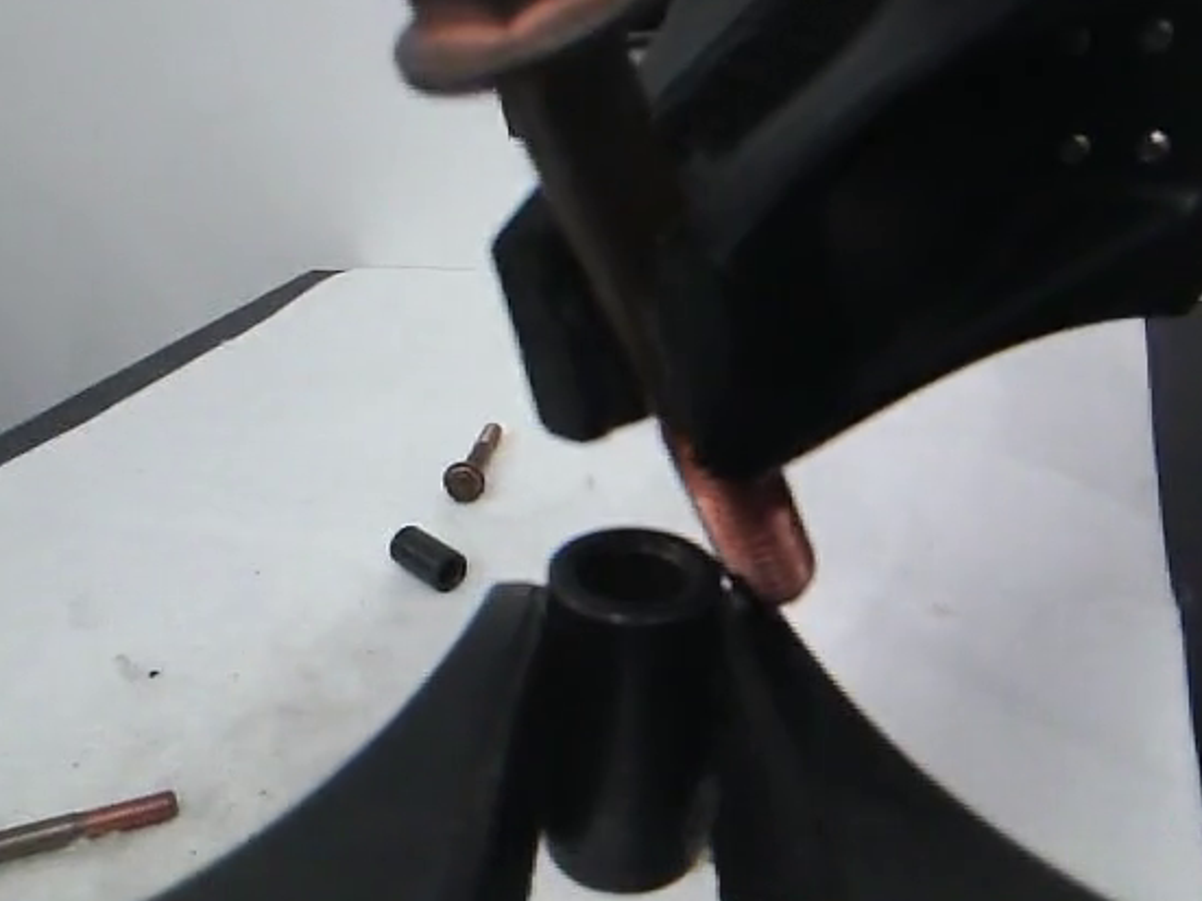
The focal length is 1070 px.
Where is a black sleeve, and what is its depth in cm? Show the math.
Location: (627, 664)
Endpoints: (608, 893), (638, 528)
Size in pixels = √((638 - 608)² + (893 - 528)²) = 366 px
Real size ≈ 3.7 cm
Distance from the camera = focal length × real size / size in pixels = 1070 × 3.7 / 366 = 10.8 cm
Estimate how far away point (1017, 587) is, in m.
0.41
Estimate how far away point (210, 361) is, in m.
0.73
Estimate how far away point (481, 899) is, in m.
0.07
